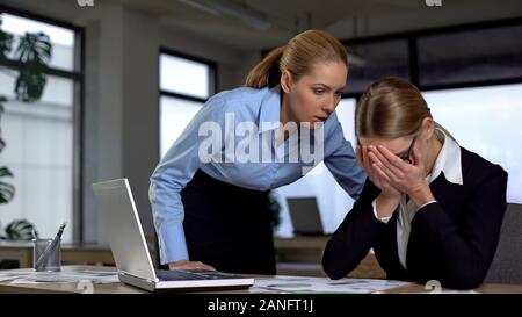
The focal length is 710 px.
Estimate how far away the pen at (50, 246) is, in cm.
207.2
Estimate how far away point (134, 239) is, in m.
1.503
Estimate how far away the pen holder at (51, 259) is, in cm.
208.0
